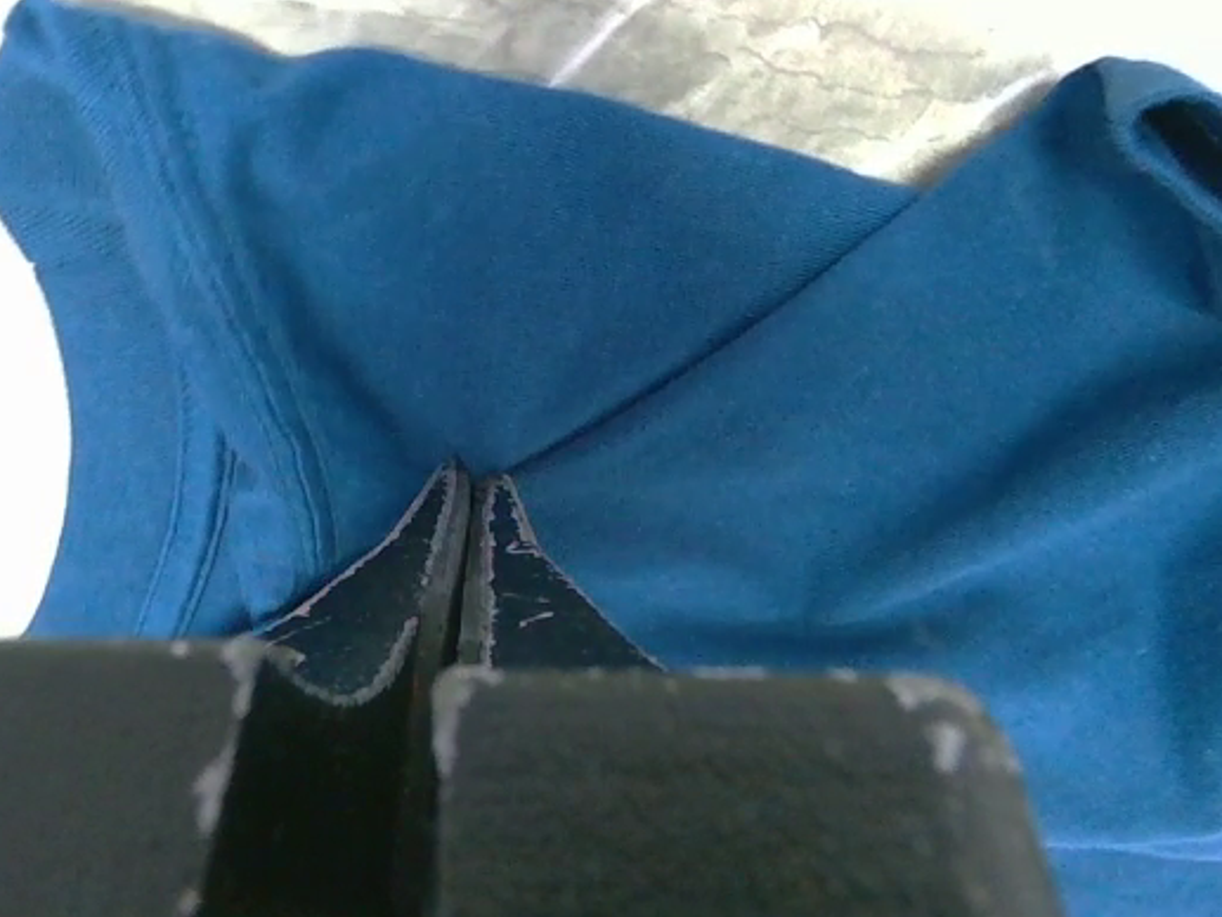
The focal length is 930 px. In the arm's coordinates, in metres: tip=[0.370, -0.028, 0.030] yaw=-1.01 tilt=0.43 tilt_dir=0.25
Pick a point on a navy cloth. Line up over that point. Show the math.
Navy cloth: at (814, 412)
Spot straight below the gripper: (473, 466)
Gap right in the image ≈ 0.058 m
Gap up in the image ≈ 0.007 m
Image right, in the arm's axes = (cos(yaw), sin(yaw)) = (cos(-1.01), sin(-1.01)) = (0.532, -0.847)
Image up, in the arm's axes = (-sin(yaw), cos(yaw)) = (0.847, 0.532)
Move = gap right × image right + gap up × image up = 0.058 × (0.532, -0.847) + 0.007 × (0.847, 0.532) = (0.037, -0.045) m
New position = tip + move = (0.370, -0.028) + (0.037, -0.045) = (0.407, -0.073) m
Length of the move = √(0.037² + (-0.045)²) = 0.058 m
Lined up to begin with (within 0.02 m)? 0.058 ≥ 0.02, so no
